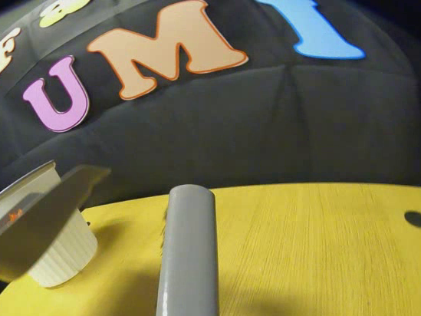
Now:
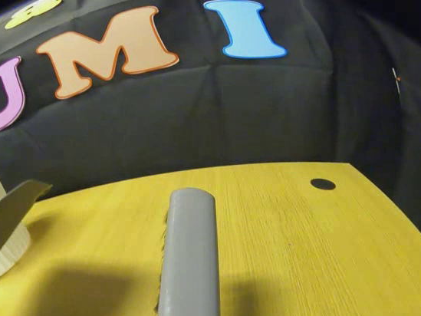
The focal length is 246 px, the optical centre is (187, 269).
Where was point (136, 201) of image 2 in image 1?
hidden
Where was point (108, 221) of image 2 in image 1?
hidden
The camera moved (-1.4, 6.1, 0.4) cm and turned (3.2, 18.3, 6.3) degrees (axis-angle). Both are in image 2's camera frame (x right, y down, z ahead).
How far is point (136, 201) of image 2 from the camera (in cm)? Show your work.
Same point in image 1: hidden, so can't triangulate
Depth by eye ~ 45.0 cm
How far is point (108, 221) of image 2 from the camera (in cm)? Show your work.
Same point in image 1: hidden, so can't triangulate
Depth by eye ~ 41.2 cm
